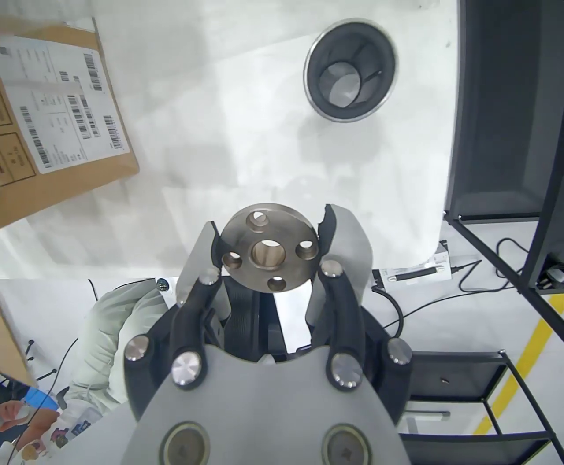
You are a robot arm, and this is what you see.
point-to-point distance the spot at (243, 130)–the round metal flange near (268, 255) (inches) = 5.6
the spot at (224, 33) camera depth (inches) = 6.7
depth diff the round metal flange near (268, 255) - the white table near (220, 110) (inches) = -3.1
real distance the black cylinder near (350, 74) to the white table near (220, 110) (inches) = 4.8
